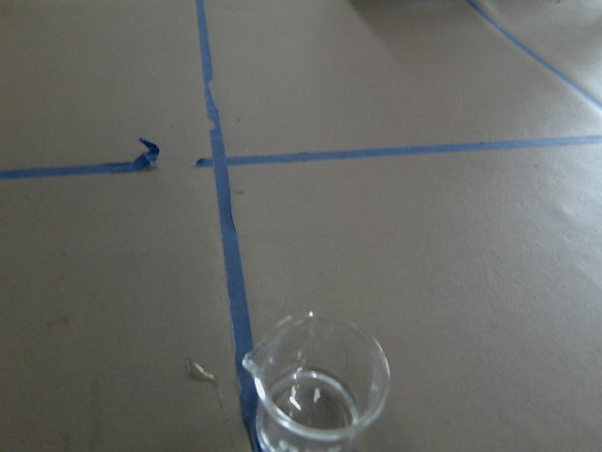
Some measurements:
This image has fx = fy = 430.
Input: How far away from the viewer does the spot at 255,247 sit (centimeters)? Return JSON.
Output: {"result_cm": 27.7}
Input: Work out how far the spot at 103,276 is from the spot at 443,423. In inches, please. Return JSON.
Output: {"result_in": 7.8}
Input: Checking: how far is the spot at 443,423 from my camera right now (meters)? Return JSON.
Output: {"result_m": 0.209}
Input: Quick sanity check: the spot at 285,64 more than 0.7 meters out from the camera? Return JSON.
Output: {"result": false}
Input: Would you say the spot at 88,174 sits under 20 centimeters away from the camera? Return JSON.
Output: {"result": false}
